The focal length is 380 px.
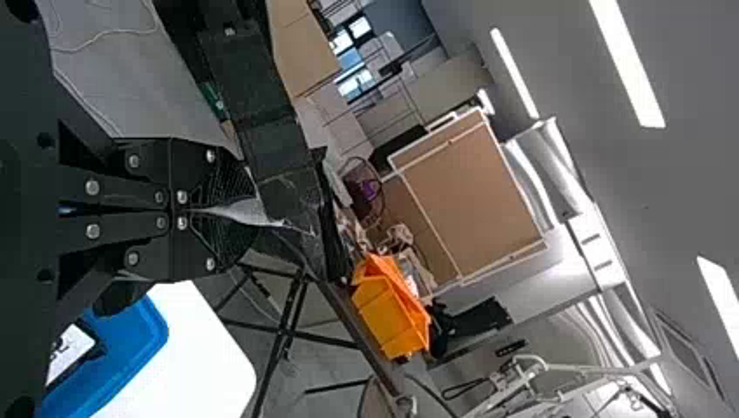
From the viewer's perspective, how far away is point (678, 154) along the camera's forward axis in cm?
265.1

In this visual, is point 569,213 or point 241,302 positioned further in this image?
point 569,213

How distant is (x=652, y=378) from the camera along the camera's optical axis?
198.26 inches

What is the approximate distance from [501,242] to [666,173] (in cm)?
137.3

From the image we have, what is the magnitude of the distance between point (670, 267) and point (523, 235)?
1.506 meters

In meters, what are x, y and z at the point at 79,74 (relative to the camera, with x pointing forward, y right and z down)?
(1.815, -1.433, -0.646)

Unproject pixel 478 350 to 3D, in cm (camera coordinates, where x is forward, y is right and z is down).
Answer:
(438.2, 119.6, 167.2)

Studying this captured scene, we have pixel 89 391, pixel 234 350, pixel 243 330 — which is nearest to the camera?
pixel 89 391

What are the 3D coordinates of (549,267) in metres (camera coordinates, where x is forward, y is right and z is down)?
(5.140, 2.377, 0.820)

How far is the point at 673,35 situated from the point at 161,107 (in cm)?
306.5

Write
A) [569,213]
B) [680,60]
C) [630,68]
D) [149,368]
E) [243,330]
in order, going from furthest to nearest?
[569,213]
[630,68]
[680,60]
[243,330]
[149,368]

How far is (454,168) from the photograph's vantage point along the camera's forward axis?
3.368m

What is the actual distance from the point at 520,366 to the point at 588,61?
266.5cm

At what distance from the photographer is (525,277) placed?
203.75 inches

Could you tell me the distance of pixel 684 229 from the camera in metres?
3.062

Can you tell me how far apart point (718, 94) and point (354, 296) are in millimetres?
2339

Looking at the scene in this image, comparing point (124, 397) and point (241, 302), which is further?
point (241, 302)

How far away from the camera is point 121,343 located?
447mm

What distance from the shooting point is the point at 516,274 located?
5.175m

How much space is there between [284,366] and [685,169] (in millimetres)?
3001

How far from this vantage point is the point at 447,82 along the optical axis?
563.5cm

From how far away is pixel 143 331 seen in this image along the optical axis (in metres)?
0.453

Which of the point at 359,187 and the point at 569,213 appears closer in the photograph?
the point at 359,187
